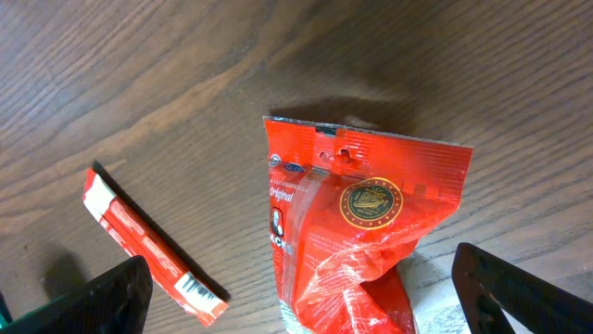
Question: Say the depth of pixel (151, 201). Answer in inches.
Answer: The camera is 9.2 inches from pixel (151, 201).

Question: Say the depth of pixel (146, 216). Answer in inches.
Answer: The camera is 9.4 inches from pixel (146, 216).

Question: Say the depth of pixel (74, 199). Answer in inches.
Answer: The camera is 10.2 inches from pixel (74, 199).

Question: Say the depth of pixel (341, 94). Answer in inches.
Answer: The camera is 7.0 inches from pixel (341, 94).

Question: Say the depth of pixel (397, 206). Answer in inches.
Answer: The camera is 5.0 inches from pixel (397, 206).

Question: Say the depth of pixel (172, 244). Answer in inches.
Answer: The camera is 9.2 inches from pixel (172, 244).

